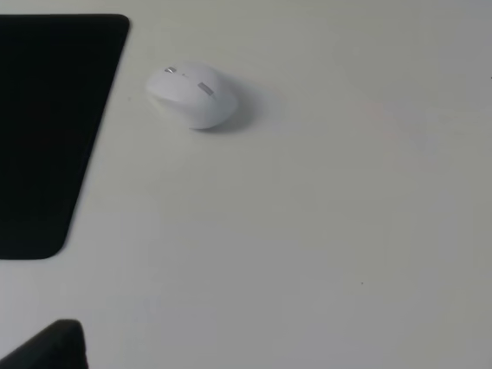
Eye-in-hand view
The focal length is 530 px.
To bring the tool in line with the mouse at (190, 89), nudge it left.
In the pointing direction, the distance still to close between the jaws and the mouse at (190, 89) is 39 cm.
